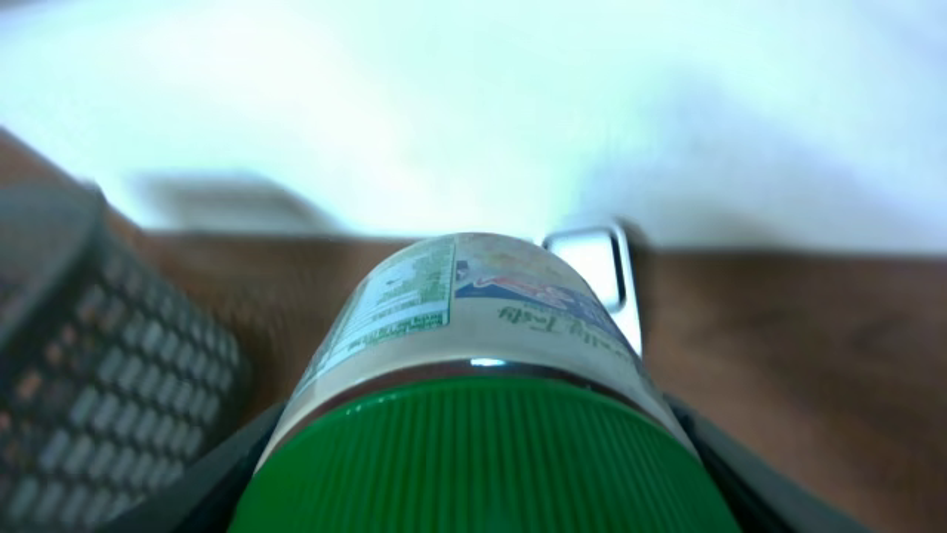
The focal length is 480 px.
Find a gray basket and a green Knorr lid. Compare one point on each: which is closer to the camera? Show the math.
Gray basket: pixel (126, 370), depth ≈ 42.7 cm
Green Knorr lid: pixel (459, 453), depth ≈ 5.0 cm
Comparison: 5.0 < 42.7
Closer to the camera: green Knorr lid
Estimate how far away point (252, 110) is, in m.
0.515
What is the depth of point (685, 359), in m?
0.451
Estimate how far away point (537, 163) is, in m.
0.465
